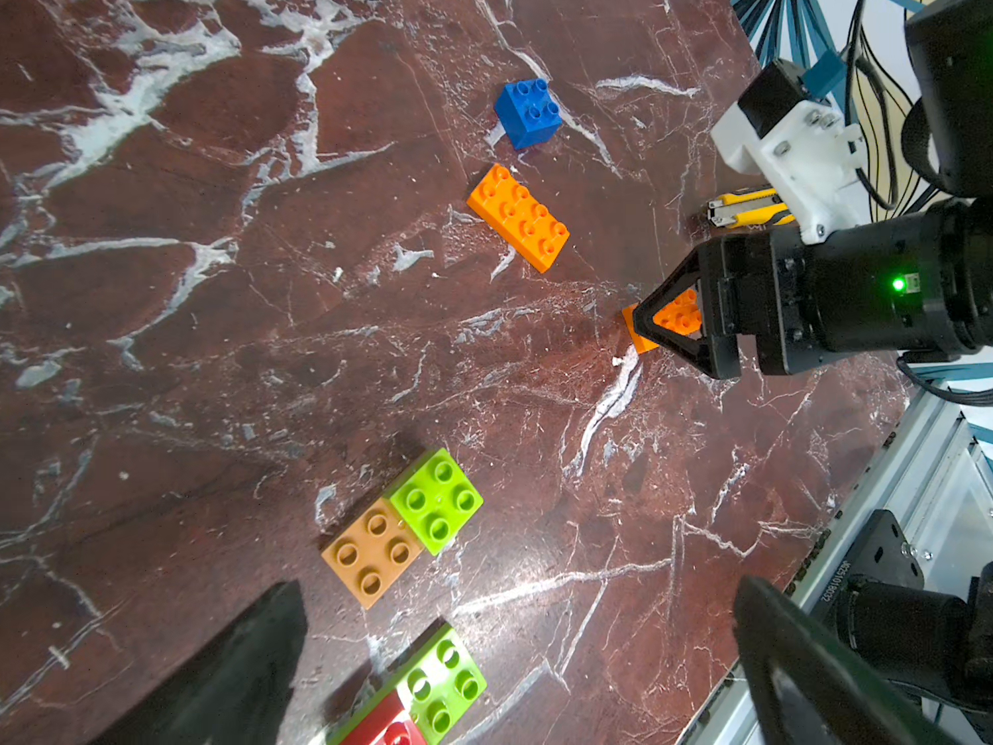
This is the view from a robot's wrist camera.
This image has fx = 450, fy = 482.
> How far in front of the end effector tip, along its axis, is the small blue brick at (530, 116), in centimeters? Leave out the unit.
25.3
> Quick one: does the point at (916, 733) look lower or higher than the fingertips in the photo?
lower
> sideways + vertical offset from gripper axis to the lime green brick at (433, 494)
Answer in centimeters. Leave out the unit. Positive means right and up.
-3.8, -5.8
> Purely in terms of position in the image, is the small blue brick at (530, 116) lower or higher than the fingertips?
higher
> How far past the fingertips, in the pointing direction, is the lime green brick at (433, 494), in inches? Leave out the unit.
3.5
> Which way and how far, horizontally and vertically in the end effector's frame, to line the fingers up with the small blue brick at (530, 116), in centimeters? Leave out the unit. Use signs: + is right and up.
0.9, 8.2
